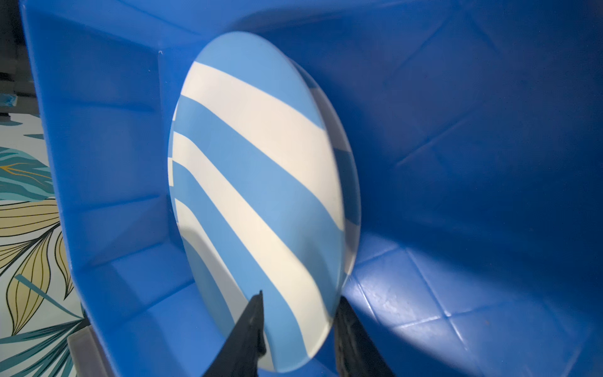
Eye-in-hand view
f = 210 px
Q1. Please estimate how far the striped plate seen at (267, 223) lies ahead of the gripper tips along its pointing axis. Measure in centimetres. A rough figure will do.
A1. Approx. 4 cm.

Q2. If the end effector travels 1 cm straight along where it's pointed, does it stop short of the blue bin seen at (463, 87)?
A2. Yes.

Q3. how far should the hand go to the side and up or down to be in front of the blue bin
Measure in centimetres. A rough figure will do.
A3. About 7 cm right and 8 cm up.

